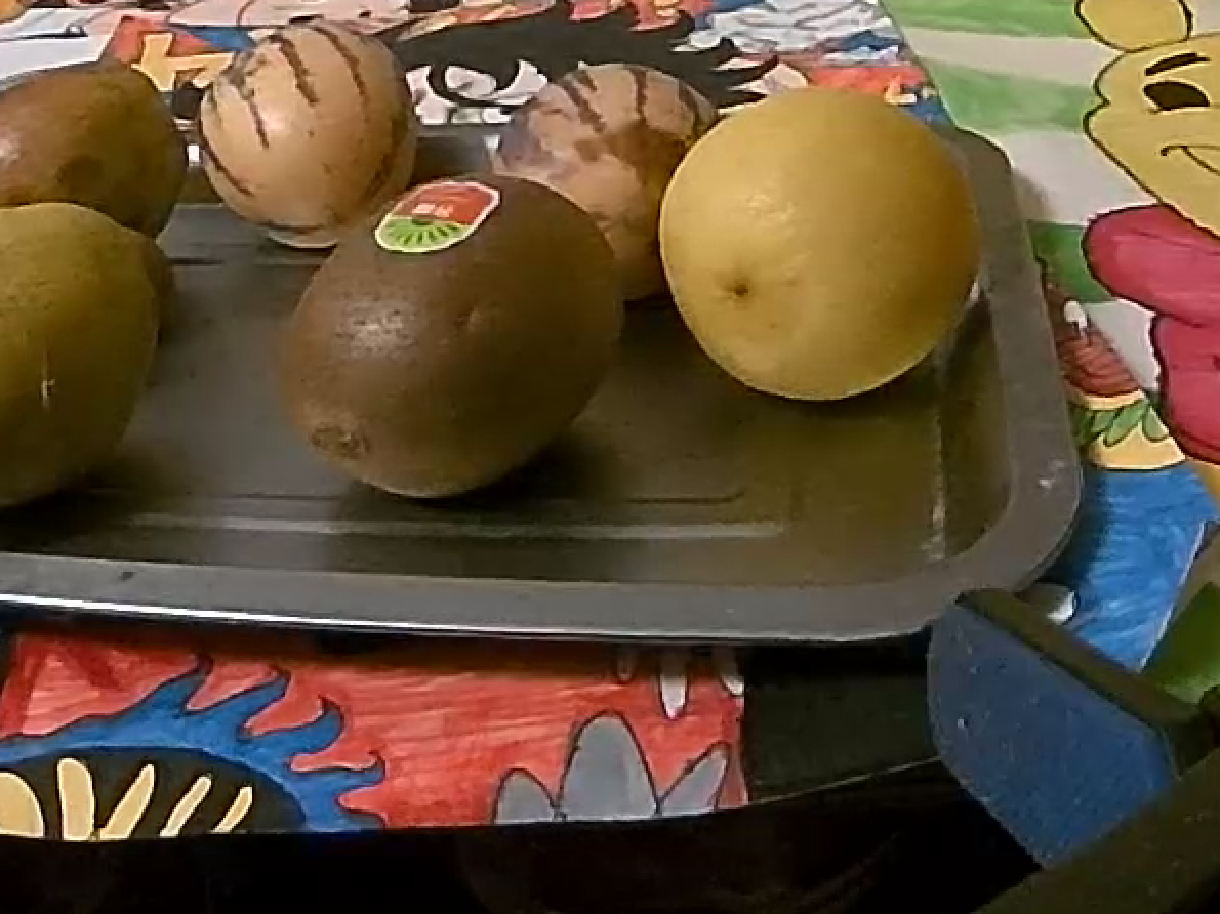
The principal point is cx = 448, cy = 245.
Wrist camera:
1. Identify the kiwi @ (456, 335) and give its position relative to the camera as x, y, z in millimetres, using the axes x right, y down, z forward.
[3, 16, 243]
